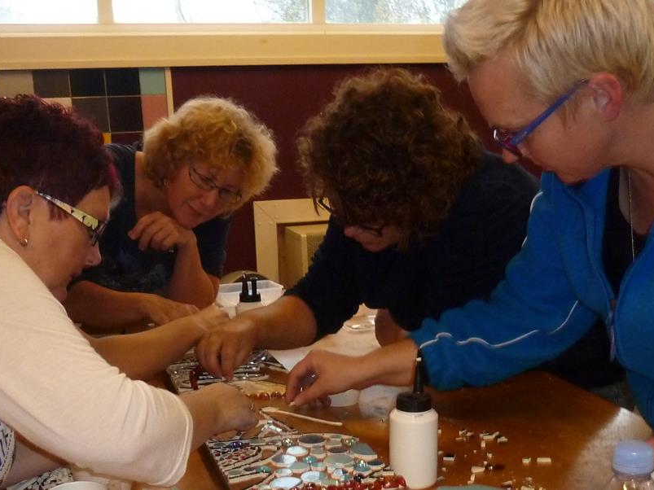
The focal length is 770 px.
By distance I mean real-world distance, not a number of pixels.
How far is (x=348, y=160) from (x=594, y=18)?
66 cm

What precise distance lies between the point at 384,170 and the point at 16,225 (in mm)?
771

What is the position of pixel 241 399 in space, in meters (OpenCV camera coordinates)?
(-0.14, 0.26, 1.28)

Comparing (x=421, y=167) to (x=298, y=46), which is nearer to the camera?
(x=421, y=167)

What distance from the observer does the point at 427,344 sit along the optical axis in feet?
4.83

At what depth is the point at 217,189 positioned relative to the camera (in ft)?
7.33

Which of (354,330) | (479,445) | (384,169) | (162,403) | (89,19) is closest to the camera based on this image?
(162,403)

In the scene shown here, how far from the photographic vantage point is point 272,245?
11.4ft

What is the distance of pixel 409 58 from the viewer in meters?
3.49

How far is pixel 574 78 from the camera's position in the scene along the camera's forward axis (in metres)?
1.05

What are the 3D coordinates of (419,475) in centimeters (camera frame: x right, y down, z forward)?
(13, 34, 112)

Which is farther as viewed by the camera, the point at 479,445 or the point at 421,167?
the point at 421,167

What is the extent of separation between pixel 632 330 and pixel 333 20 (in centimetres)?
263

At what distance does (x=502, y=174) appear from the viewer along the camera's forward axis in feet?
5.60

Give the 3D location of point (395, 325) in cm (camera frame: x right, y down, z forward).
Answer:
(17, 20, 187)

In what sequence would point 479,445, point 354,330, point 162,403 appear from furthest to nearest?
point 354,330 → point 479,445 → point 162,403

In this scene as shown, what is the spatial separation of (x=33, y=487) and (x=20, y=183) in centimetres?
49

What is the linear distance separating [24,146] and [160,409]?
0.41 m

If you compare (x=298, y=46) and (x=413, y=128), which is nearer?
(x=413, y=128)

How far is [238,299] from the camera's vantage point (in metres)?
2.23

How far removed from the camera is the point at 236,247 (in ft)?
11.4

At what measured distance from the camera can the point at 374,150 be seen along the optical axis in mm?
1589

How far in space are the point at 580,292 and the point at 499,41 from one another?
509 millimetres
